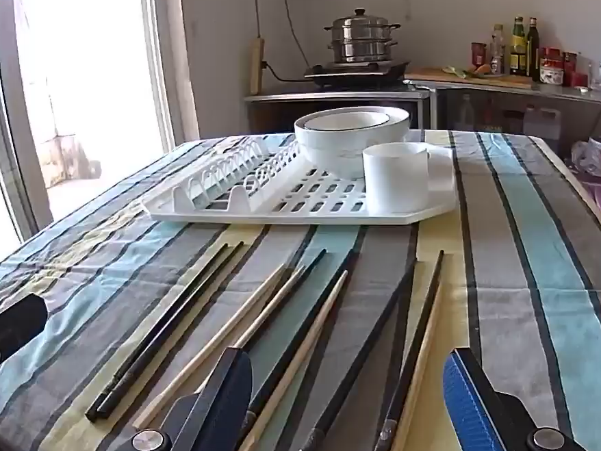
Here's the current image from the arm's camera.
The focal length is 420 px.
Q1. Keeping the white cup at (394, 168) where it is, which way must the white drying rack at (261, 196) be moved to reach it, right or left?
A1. right

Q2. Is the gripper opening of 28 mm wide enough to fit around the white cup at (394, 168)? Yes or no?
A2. no

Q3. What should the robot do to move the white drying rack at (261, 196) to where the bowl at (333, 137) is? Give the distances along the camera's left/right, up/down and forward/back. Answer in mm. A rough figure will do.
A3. right: 85 mm / up: 70 mm / back: 0 mm

